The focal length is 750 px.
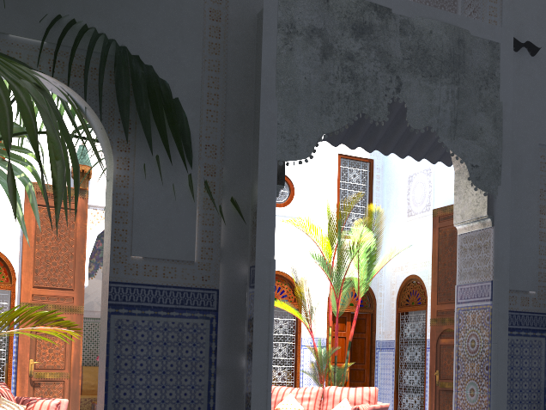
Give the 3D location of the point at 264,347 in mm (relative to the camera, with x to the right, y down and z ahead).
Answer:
(-34, 549, 2882)

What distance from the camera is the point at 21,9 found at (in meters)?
3.06

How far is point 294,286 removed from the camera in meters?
8.35

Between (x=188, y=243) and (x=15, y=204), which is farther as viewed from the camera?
(x=188, y=243)

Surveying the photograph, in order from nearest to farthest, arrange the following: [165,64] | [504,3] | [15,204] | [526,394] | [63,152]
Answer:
[15,204]
[63,152]
[165,64]
[526,394]
[504,3]

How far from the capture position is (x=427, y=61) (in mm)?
3406

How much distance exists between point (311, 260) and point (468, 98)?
16.9 feet

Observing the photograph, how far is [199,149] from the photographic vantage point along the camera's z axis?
324cm

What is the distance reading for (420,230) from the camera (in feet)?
26.8

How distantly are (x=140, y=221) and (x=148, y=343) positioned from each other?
0.49 metres

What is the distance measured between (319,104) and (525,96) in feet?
4.59

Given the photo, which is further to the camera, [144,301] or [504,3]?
[504,3]

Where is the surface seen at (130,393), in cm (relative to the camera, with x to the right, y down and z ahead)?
(-56, 74, 294)

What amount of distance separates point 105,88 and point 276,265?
532 centimetres

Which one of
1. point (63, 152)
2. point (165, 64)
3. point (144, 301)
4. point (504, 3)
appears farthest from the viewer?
point (504, 3)

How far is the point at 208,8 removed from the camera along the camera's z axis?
3366mm

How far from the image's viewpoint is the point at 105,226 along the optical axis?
3008mm

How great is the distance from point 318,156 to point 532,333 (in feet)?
17.0

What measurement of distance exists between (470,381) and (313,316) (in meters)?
4.99

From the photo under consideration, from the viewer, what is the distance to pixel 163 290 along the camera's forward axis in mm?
3066

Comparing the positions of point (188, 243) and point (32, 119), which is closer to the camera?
point (32, 119)

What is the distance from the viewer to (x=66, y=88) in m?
2.95

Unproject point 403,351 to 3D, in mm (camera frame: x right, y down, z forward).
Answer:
(1468, 1637, 8316)
